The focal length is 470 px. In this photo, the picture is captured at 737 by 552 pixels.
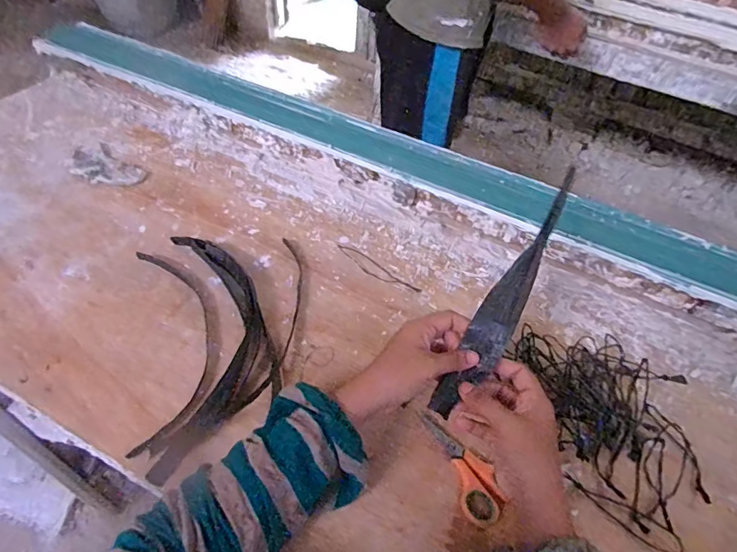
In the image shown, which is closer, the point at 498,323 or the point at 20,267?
the point at 498,323

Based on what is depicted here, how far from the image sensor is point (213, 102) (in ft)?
2.526

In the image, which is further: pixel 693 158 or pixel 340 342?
pixel 693 158

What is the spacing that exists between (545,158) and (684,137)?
22.58 inches

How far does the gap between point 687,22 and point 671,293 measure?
3.169 ft

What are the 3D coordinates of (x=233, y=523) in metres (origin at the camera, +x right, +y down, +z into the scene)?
(-0.105, 0.191, 0.354)

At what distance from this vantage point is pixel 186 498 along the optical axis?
358 millimetres

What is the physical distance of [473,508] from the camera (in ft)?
1.404

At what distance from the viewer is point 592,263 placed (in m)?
0.630

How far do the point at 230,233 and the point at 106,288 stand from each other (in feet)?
0.549

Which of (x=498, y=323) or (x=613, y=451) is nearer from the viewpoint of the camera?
(x=498, y=323)

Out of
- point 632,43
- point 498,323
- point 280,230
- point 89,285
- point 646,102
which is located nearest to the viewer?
point 498,323

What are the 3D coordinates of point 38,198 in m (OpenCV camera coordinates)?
(-0.453, -0.106, 0.628)

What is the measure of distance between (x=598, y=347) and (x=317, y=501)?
1.167ft

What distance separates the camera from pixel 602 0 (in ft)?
4.162

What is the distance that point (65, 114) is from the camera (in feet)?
2.536

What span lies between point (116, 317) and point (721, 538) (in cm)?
65.1

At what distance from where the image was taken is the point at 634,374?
541mm

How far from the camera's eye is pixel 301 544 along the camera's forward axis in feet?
1.308

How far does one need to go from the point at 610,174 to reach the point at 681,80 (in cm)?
107.3

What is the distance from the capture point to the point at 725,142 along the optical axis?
210.2cm

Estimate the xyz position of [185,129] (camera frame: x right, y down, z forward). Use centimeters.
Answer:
(-30.6, -24.3, 77.5)

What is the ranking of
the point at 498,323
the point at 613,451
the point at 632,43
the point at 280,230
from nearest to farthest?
the point at 498,323 → the point at 613,451 → the point at 280,230 → the point at 632,43
